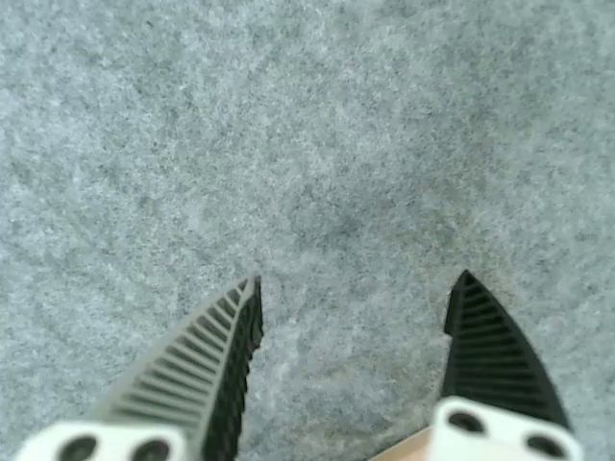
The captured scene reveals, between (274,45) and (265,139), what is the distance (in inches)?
1.27

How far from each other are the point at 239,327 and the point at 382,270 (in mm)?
95

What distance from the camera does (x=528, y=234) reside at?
7.61 inches

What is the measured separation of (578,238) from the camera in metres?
0.198

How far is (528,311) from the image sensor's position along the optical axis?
0.676 ft

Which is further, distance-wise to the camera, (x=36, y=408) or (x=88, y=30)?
(x=36, y=408)

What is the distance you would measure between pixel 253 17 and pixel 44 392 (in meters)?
0.168

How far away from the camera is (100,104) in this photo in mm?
149

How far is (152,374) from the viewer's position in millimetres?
85

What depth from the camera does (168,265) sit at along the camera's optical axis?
170 mm

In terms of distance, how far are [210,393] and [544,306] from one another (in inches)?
7.12

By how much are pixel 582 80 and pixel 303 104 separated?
0.114 m

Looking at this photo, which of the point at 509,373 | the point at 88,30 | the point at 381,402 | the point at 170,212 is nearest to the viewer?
the point at 509,373

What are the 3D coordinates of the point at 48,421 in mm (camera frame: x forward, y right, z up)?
(183, -109, -80)

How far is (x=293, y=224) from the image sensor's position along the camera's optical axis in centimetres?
17.4

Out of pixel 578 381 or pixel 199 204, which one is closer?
pixel 199 204

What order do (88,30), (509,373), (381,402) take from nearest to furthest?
1. (509,373)
2. (88,30)
3. (381,402)

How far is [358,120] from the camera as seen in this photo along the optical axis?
16.5cm

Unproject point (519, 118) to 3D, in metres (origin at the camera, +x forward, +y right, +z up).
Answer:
(0.175, 0.086, 0.045)

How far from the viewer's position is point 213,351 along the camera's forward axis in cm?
9.3

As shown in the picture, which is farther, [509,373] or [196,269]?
[196,269]

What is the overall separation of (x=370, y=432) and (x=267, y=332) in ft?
0.251

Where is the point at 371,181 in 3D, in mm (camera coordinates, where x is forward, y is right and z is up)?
(173, 26, 20)
